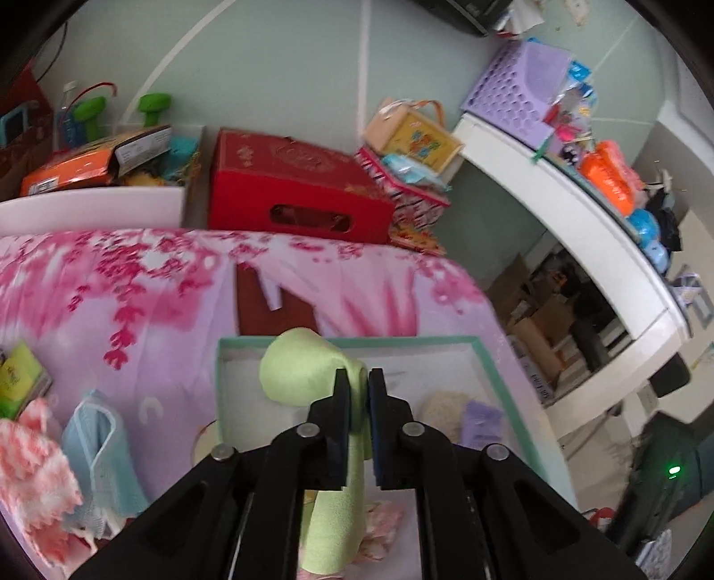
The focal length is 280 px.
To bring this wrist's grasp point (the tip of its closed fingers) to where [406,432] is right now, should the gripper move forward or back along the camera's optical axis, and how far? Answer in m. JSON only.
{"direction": "back", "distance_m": 0.057}

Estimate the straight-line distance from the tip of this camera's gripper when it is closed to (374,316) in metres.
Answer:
0.19

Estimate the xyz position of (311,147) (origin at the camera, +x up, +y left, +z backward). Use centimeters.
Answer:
(35.6, 9.9, -53.4)

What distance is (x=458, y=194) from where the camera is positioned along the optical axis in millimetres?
913

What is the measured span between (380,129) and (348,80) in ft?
0.48

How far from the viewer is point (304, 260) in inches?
12.77

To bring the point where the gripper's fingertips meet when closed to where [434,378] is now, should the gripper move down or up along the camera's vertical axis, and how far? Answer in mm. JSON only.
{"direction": "down", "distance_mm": 43}

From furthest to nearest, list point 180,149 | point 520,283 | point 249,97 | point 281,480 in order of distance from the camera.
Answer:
point 520,283
point 249,97
point 180,149
point 281,480

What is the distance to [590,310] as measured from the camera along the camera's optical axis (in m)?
1.41

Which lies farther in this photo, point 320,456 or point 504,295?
point 504,295

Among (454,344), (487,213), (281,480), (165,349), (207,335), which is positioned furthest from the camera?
(487,213)

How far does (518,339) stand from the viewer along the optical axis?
26.07 inches

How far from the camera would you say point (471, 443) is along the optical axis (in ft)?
0.60

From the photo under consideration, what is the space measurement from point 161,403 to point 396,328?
0.25 metres

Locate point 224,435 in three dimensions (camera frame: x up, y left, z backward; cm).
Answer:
(-8.8, 9.0, -15.8)

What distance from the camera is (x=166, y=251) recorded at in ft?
0.78

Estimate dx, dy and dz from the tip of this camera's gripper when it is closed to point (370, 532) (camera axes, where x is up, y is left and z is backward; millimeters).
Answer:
(-111, -10, -3)

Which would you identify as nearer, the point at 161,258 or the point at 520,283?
the point at 161,258

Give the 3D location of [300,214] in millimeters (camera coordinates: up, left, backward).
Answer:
(149, 89, -417)

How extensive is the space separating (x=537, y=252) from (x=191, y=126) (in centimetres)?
186.3

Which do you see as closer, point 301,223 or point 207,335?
point 207,335

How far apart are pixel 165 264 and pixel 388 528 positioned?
303 millimetres

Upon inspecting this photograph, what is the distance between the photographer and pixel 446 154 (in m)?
0.60

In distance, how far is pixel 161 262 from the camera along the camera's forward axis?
228 millimetres

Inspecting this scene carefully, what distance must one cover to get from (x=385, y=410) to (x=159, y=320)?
0.686 ft

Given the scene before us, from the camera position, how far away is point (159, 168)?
34.1 cm

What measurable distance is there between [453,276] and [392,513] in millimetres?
408
